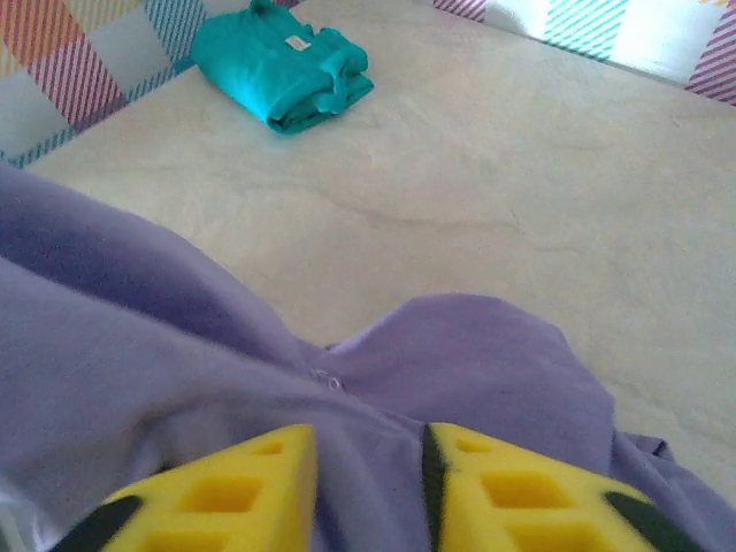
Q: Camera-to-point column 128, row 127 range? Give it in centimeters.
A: 58.5
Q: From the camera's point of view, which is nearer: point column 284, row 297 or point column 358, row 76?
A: point column 284, row 297
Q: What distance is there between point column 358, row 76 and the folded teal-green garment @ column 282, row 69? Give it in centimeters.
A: 9.1
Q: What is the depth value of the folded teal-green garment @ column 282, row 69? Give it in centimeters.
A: 51.9
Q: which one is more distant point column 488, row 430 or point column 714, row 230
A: point column 714, row 230
